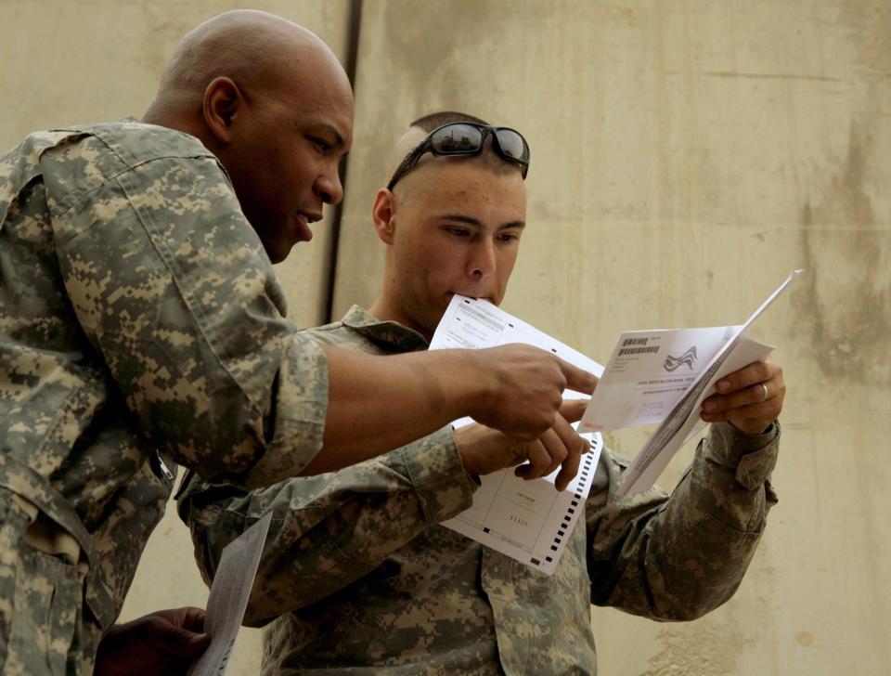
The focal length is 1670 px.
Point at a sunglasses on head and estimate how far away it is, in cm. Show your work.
Pixel: (467, 146)
Edges: (400, 162), (524, 140)
Apparent size = sqrt((524 - 400)**2 + (162 - 140)**2) = 126 px
Physical size ~ 15.2 cm
Depth = focal length * physical size / apparent size = 1670 * 15.2 / 126 = 201.5 cm
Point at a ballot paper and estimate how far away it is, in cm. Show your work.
Pixel: (505, 493)
Edges: (485, 301), (541, 571)
Apparent size = sqrt((541 - 485)**2 + (571 - 301)**2) = 276 px
Physical size ~ 29.4 cm
Depth = focal length * physical size / apparent size = 1670 * 29.4 / 276 = 177.9 cm
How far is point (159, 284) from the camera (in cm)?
135.7
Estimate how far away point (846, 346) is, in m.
2.71
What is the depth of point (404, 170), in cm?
205.6
